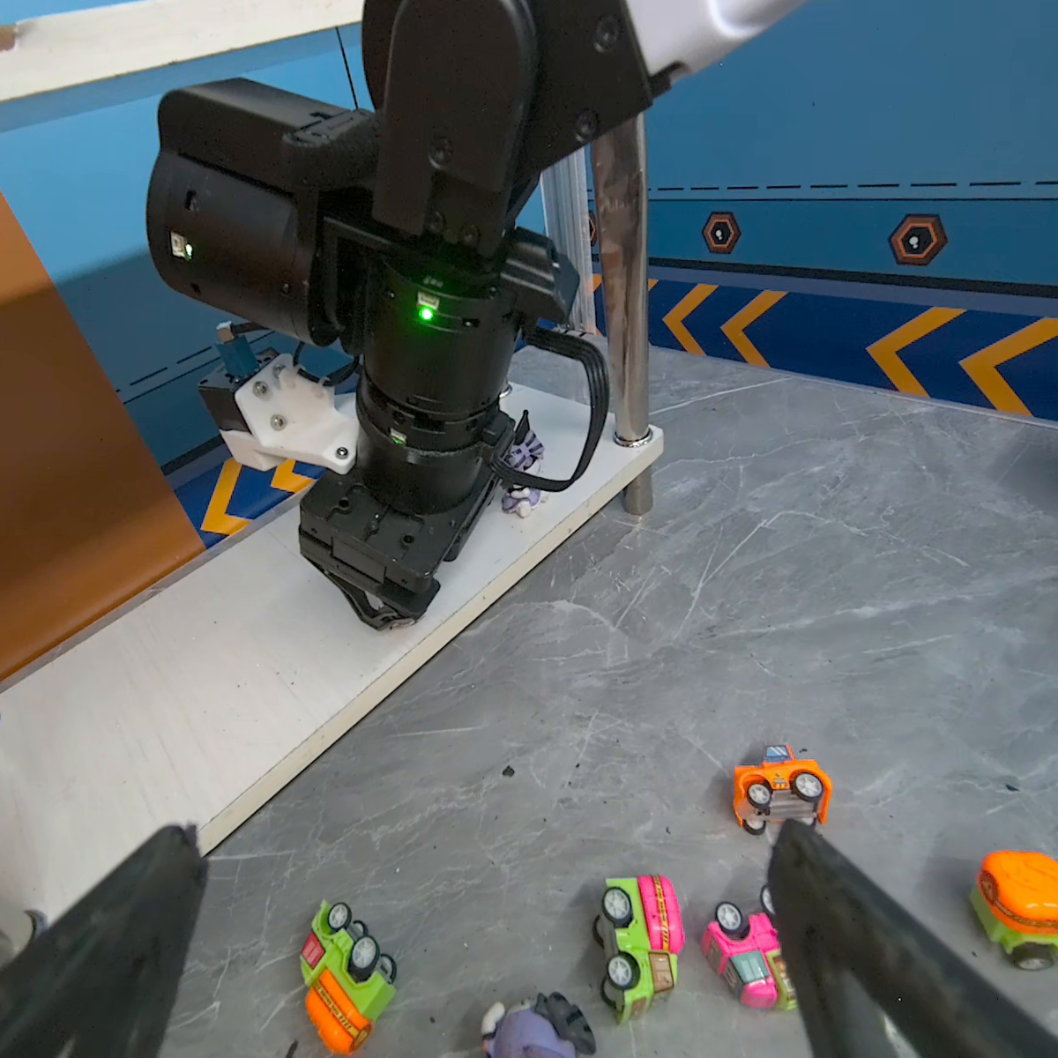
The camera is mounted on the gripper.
**Question:** Estimate the distance between the camera and the orange roof.
**Answer:** ~0.228m

**Question:** Estimate the real-world distance between the orange roof seen at 1050,912 and the pink car seen at 747,961.
**Answer:** ~0.115m

**Question:** For my lab report, what is the width of the green-and-pink car seen at 642,945?
**Answer:** ~0.035m

**Question:** Which one's further back, the pink car seen at 747,961 or the orange car seen at 779,792?
**Answer:** The orange car

**Question:** Measure the straight-line distance from the green-and-orange car seen at 347,974 to the orange car seen at 779,792.
**Answer:** ~0.217m

